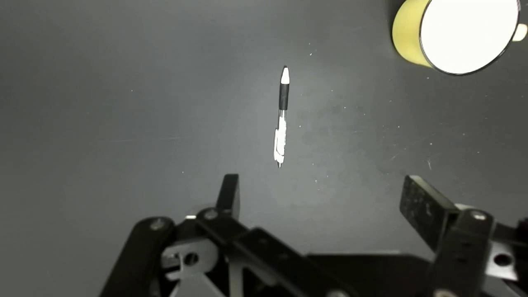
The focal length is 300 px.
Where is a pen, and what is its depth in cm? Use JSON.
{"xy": [279, 141], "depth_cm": 42.8}
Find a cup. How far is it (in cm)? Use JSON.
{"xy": [453, 34], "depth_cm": 29.4}
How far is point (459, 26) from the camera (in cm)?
29.2
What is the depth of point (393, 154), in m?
0.438
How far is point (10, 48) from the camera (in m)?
0.382
